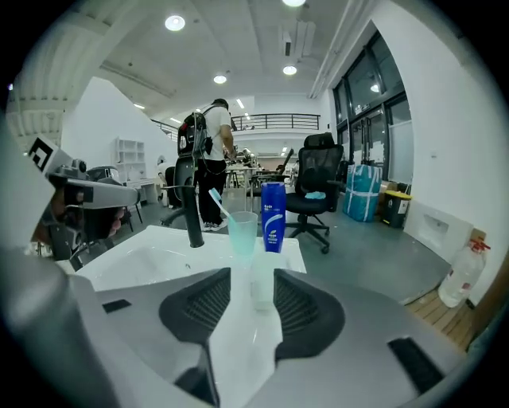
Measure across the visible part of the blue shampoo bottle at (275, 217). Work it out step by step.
Actual size ≈ 5.3 cm
Edges: (261, 217), (285, 217)
Size in the image = 285 - 261 = 24 px
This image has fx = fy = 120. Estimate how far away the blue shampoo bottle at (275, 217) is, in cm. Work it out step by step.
Depth = focal length × actual size / size in the image = 120 × 5.3 / 24 = 26.5 cm
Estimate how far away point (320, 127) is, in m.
4.282
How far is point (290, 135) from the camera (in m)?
4.602
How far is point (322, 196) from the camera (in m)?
1.017
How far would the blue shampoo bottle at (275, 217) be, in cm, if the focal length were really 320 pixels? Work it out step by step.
Depth = focal length × actual size / size in the image = 320 × 5.3 / 24 = 70.7 cm
